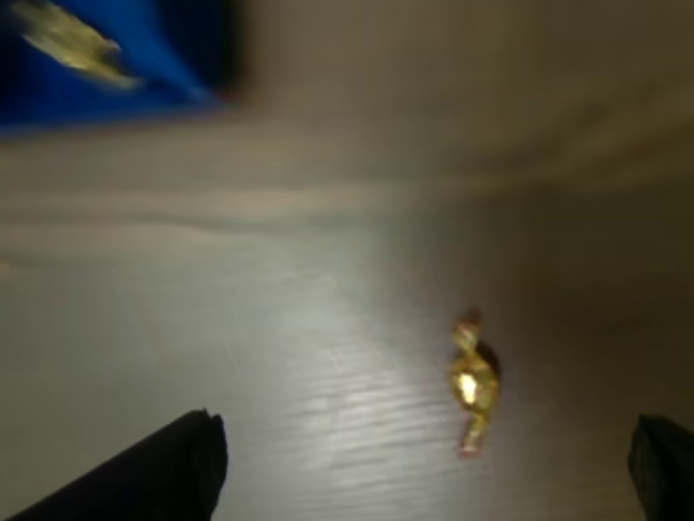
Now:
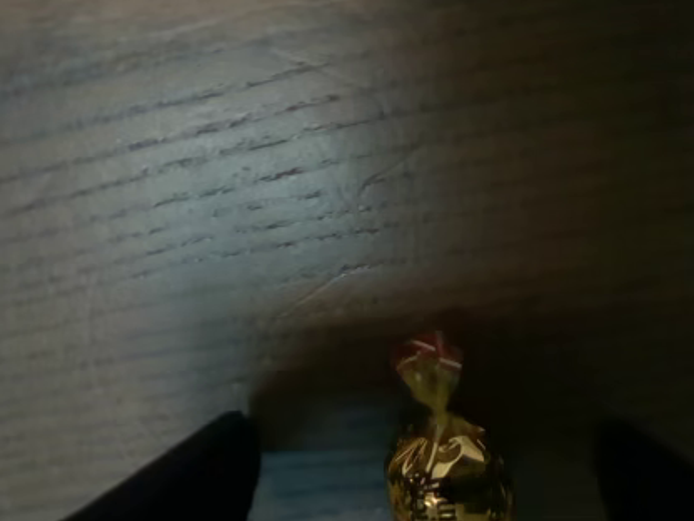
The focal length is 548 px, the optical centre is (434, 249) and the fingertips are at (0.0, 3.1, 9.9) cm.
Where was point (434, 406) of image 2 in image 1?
[470, 342]
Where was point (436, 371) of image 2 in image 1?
[467, 336]
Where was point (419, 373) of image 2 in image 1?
[461, 336]
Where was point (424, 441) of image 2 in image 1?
[466, 355]
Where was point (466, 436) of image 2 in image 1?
[480, 359]
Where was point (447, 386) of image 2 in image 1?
[473, 341]
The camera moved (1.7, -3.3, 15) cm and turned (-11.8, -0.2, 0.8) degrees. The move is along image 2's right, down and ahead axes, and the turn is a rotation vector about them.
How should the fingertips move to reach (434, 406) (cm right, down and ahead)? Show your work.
In image 1: (470, 342)
Lens distortion: small
With the camera's turn undone = (470, 342) rotated by (11.8, 0.2, -0.8) degrees = (472, 228)
Disparity in y = 228 - 406 = -178 px
Pixels from centre = 228 - 249 = -21 px
Depth = (focal length * move down - pixels from centre * move ahead) / disparity = (548 * (-3.3) - (-21) * 15) / (-178) = (-1808.4 - (-315)) / (-178) = -1493.4 / (-178) = 8.4 cm
Right of the camera = (x - centre x) * depth / focal length = (434 - 434) * 8.4 / 548 = 0.0 cm
Down from the camera = (y - centre y) * depth / focal length = (406 - 249) * 8.4 / 548 = 2.4 cm
Offset = (right, down, depth) - fingertips = (0.0, 2.4, 8.4) - (0.0, 3.1, 9.9) = (0.0, -0.7, -1.5) cm
Is that point where the fingertips would close? maybe
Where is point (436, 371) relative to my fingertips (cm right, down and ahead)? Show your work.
In image 1: (467, 336)
Lens distortion: small
With the camera's turn undone = (467, 336) rotated by (11.8, 0.2, -0.8) degrees = (469, 222)
Disparity in y = 222 - 371 = -149 px
Pixels from centre = 222 - 249 = -27 px
Depth = (focal length * move down - pixels from centre * move ahead) / disparity = (548 * (-3.3) - (-27) * 15) / (-149) = (-1808.4 - (-405)) / (-149) = -1403.4 / (-149) = 9.4 cm
Right of the camera = (x - centre x) * depth / focal length = (436 - 434) * 9.4 / 548 = 0.0 cm
Down from the camera = (y - centre y) * depth / focal length = (371 - 249) * 9.4 / 548 = 2.1 cm
Offset = (right, down, depth) - fingertips = (0.0, 2.1, 9.4) - (0.0, 3.1, 9.9) = (0.0, -1.0, -0.5) cm
Is that point where the fingertips would close? maybe
